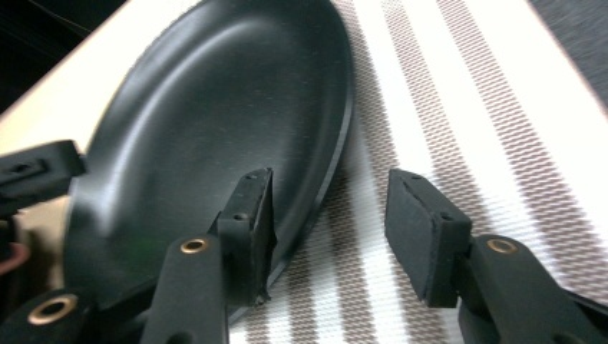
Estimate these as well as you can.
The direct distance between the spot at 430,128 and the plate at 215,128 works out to 124 millimeters.
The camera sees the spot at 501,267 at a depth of 56 millimeters.
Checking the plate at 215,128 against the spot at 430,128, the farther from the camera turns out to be the plate at 215,128.
